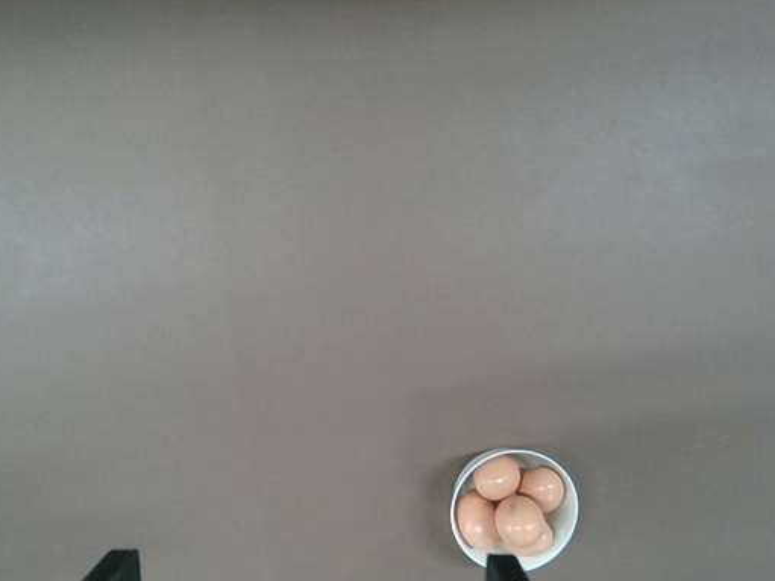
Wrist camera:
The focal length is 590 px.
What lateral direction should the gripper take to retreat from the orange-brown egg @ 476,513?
left
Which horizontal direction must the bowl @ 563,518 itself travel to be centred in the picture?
left
